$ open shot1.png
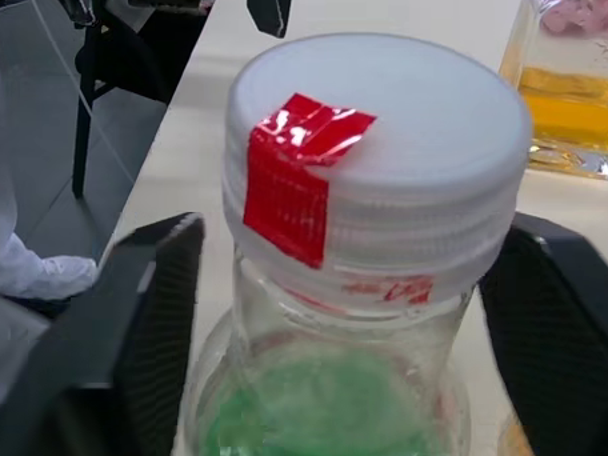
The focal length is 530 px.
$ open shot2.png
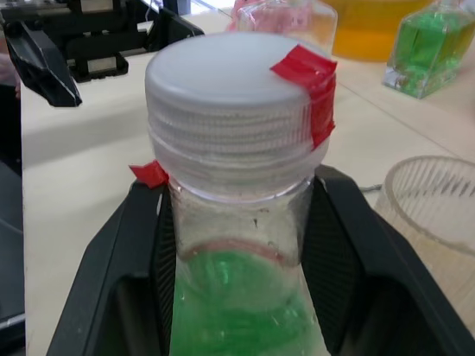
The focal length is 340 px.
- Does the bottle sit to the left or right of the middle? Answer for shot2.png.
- right
